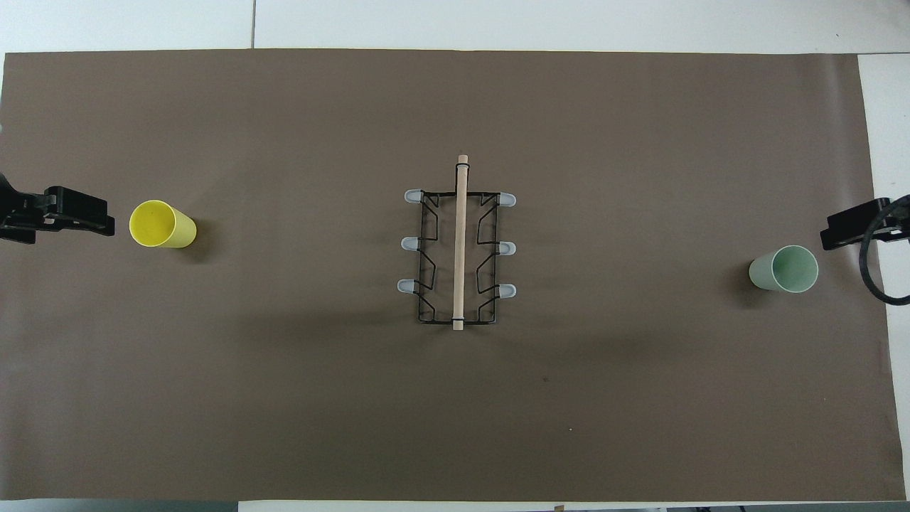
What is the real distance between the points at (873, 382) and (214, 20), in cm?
134.3
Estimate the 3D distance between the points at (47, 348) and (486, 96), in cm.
88.6
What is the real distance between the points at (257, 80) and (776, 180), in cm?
95.8
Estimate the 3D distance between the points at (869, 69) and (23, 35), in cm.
157.5
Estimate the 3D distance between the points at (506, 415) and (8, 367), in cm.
86.2
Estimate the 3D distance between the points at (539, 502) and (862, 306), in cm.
65.5
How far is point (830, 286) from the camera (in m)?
0.85
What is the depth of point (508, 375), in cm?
83.8
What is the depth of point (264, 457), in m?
0.82
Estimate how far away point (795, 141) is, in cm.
88.4
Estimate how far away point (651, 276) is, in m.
0.85
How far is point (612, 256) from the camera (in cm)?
85.5
